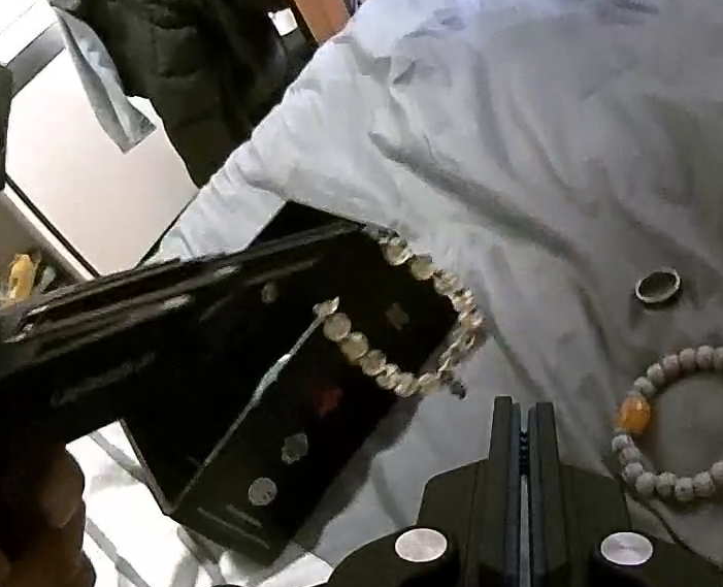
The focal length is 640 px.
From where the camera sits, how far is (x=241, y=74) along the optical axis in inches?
58.09

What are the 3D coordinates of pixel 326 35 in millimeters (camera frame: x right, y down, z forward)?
(-55, -315, 748)

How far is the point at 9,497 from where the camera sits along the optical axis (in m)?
0.146

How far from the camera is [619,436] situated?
22.3 centimetres

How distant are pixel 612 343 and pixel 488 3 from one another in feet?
1.084

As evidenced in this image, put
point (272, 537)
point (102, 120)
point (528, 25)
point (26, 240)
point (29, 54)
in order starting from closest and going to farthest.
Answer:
1. point (272, 537)
2. point (528, 25)
3. point (102, 120)
4. point (29, 54)
5. point (26, 240)

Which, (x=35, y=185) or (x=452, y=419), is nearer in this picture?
(x=452, y=419)

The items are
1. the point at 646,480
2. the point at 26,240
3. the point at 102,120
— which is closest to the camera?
the point at 646,480

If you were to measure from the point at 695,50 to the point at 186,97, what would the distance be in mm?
1283

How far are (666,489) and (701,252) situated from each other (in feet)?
0.360

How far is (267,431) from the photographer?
29.1 cm

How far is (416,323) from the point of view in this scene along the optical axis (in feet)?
1.050

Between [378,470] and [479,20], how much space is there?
0.353m

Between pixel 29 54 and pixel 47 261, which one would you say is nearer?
pixel 29 54

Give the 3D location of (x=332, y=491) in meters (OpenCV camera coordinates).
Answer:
(-0.017, 0.096, 0.303)

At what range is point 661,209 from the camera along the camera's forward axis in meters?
0.272

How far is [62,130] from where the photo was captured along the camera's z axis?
1958 mm

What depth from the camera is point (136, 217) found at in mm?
2160

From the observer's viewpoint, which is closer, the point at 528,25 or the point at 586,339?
the point at 586,339

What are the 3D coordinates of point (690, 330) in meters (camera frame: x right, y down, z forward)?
(0.132, 0.016, 0.233)

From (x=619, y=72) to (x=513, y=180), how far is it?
0.364 feet

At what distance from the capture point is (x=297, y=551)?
29.3cm

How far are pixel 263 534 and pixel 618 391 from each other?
184mm
